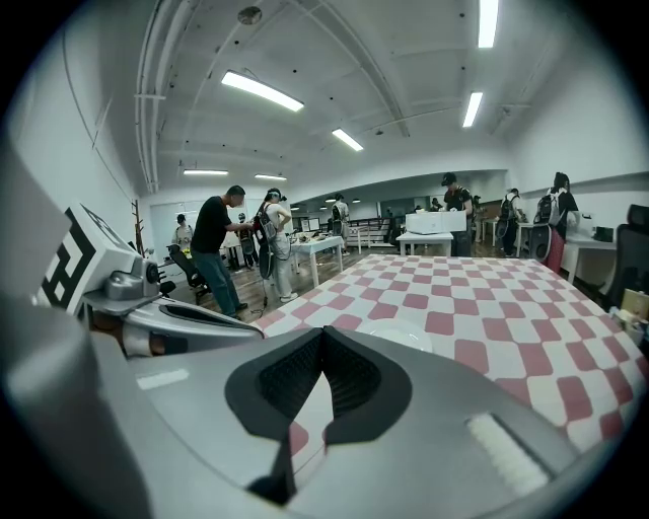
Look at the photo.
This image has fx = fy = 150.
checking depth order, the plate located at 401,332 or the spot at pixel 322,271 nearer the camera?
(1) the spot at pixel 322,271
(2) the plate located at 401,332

2

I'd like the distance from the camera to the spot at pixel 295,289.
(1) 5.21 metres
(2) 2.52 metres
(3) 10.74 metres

2

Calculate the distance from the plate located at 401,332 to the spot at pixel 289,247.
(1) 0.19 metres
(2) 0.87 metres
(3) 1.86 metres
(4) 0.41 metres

3

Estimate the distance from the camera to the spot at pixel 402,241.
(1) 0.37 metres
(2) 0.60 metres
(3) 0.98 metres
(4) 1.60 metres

4

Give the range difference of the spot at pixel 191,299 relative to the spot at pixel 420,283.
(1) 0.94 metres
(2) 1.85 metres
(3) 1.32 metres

2

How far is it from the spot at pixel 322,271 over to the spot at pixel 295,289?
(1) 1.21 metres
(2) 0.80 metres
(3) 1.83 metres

2

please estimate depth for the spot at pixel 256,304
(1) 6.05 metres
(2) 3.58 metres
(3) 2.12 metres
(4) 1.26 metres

3

